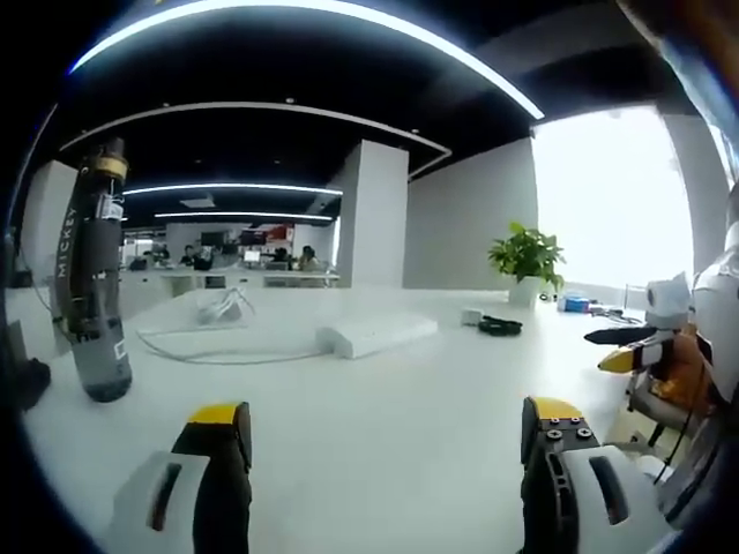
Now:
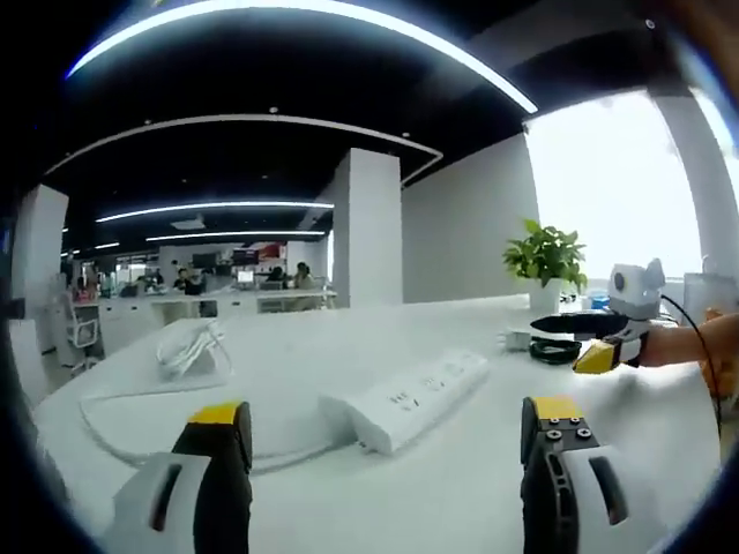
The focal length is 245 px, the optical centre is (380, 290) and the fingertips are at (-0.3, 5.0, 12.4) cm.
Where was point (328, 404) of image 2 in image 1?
[322, 330]
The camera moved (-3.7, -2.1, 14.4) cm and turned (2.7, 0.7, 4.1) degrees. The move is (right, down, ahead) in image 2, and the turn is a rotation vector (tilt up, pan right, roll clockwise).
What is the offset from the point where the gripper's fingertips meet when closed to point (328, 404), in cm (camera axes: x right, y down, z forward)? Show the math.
Same point in image 1: (322, 330)
Lens distortion: too large to triangulate
Depth by eye ~ 20.6 cm
Right of the camera ~ -4.8 cm
Down from the camera ~ 10.5 cm
Offset = (right, down, depth) - fingertips = (-4.8, 10.5, 20.6) - (-0.3, 5.0, 12.4) = (-4.5, 5.5, 8.2) cm
Is that point where the fingertips would close? no
